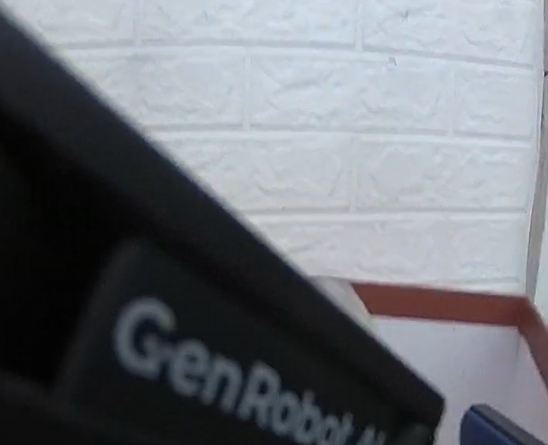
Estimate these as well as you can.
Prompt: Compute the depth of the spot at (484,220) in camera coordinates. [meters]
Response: 0.540 m.

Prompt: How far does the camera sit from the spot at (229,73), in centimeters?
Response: 48.2 cm.

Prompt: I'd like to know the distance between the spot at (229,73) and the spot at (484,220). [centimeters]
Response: 27.7 cm.

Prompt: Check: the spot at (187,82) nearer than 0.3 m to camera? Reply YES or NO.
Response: NO.

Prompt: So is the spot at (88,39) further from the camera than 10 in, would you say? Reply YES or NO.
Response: YES.

